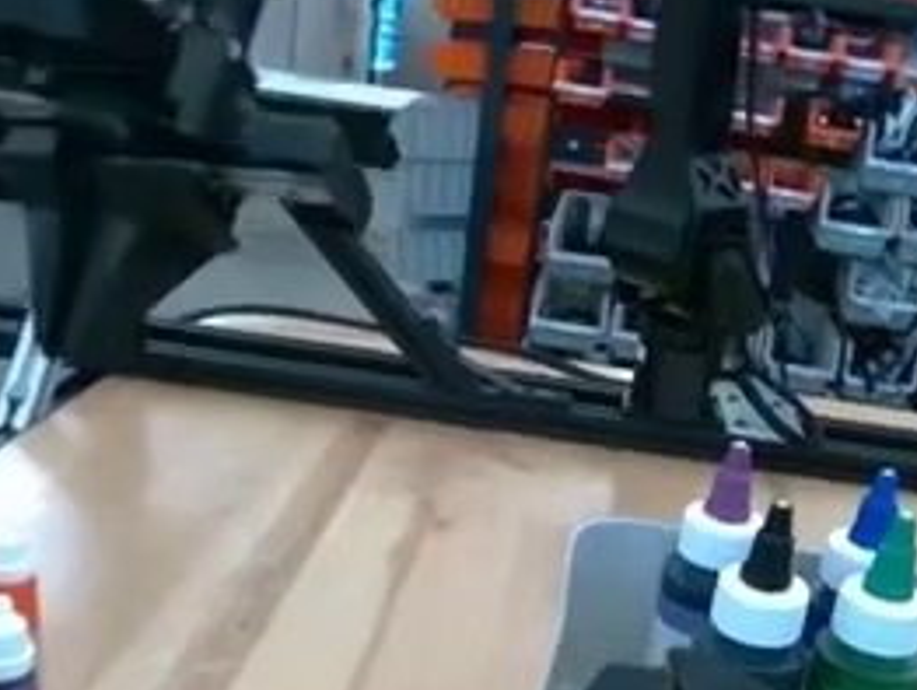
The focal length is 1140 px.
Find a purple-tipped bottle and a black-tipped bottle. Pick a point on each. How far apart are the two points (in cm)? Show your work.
Purple-tipped bottle: at (715, 520), depth: about 36.6 cm
Black-tipped bottle: at (764, 600), depth: about 32.8 cm
Offset across the image: about 2.4 cm
Depth offset = 36.6 - 32.8 = 3.8 cm
Distance = sqrt(offset across the image^2 + depth offset^2) = sqrt(2.4^2 + 3.8^2) = 4.5 cm
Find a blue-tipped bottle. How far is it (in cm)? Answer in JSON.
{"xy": [848, 548], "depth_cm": 36.5}
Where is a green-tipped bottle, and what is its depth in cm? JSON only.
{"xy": [873, 649], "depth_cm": 33.1}
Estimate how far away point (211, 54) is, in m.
0.415
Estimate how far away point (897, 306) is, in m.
2.240
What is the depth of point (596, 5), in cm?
223.4
